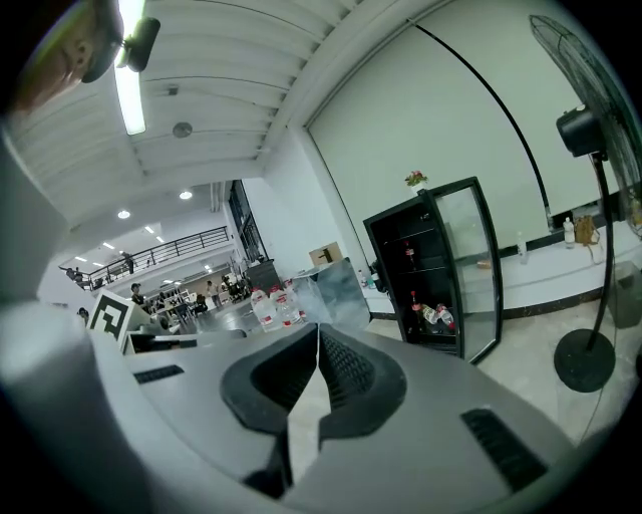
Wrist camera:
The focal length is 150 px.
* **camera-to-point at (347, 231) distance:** 1.70 m
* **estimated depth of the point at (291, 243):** 2.48 m
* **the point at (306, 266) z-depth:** 2.35 m
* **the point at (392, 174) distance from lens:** 1.20 m
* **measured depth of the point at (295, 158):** 1.76 m
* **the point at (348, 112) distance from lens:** 1.25 m
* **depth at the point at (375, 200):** 1.42 m
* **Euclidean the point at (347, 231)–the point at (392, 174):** 0.77 m
